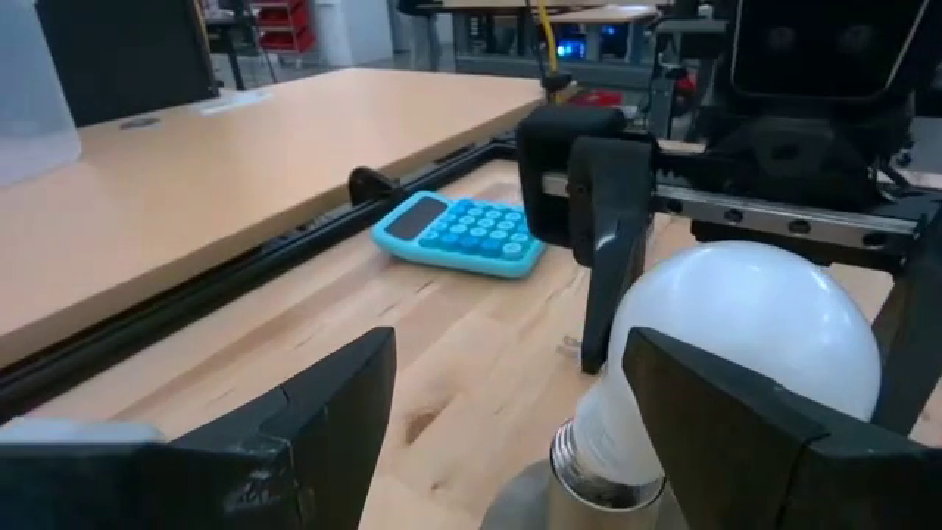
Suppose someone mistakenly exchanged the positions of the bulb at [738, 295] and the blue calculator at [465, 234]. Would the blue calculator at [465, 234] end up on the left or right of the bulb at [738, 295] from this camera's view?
right
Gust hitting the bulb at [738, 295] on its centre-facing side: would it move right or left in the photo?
right
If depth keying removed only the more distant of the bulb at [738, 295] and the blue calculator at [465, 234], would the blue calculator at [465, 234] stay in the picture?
no
